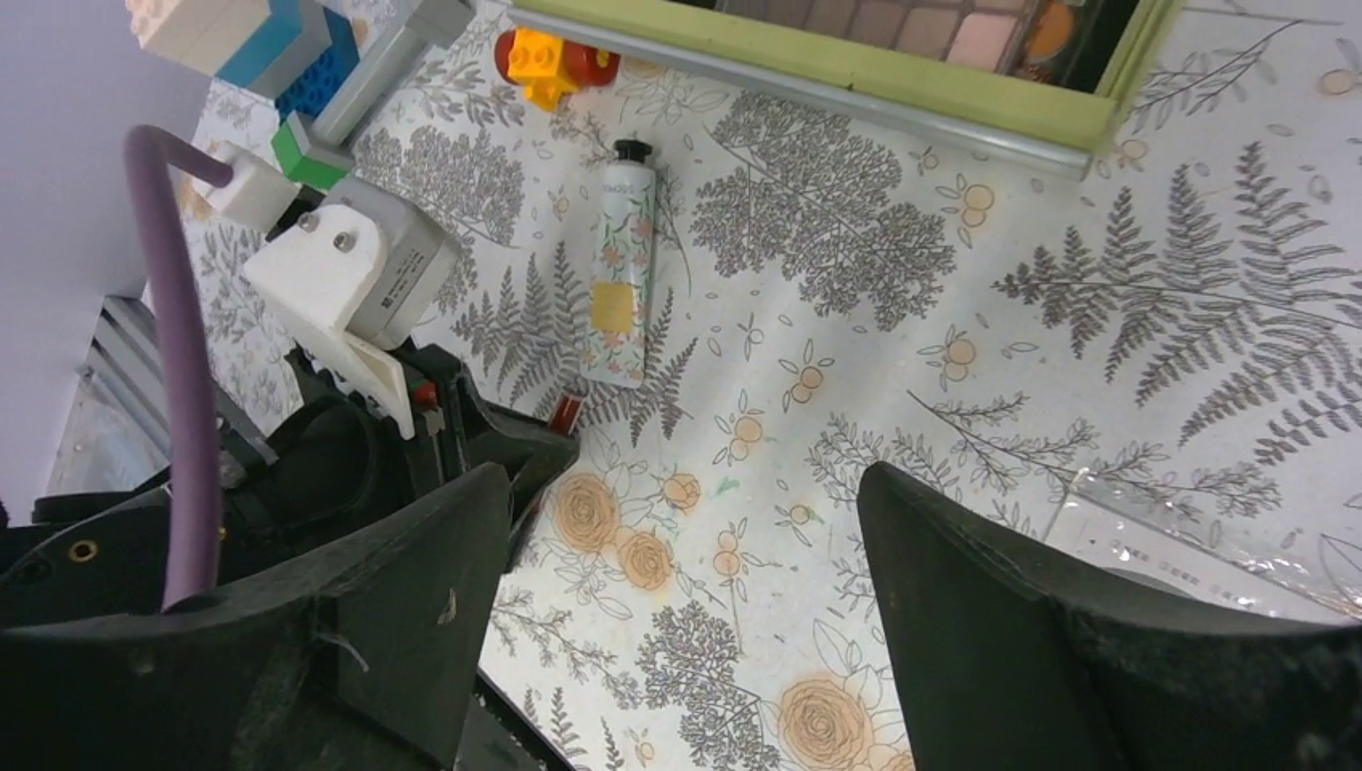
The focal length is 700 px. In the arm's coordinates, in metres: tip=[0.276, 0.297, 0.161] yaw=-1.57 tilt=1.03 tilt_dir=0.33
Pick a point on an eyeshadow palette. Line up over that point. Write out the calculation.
Eyeshadow palette: at (972, 32)
Spot straight below the gripper: (867, 460)
Offset right in the image ≈ 0.050 m
Offset up in the image ≈ 0.145 m
Image right, in the arm's axes = (cos(yaw), sin(yaw)) = (cos(-1.57), sin(-1.57)) = (0.001, -1.000)
Image up, in the arm's axes = (-sin(yaw), cos(yaw)) = (1.000, 0.001)
Move = offset right * image right + offset up * image up = 0.050 * (0.001, -1.000) + 0.145 * (1.000, 0.001) = (0.145, -0.050) m
New position = tip + move = (0.276, 0.297) + (0.145, -0.050) = (0.421, 0.247) m
Length of the move = sqrt(0.145^2 + (-0.050)^2) = 0.153 m
Lined up to begin with (within 0.02 m)? 0.153 >= 0.02, so no
